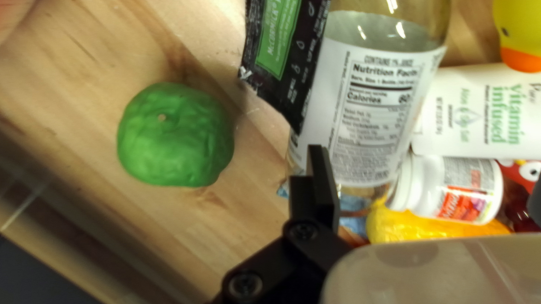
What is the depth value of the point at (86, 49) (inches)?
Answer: It's about 10.4 in away.
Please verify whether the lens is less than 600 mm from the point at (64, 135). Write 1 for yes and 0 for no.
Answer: 1
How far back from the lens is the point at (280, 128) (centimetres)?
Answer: About 28.0 cm from the camera.
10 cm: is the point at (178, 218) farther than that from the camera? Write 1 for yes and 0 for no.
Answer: 1
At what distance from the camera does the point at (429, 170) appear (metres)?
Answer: That's 0.246 m.
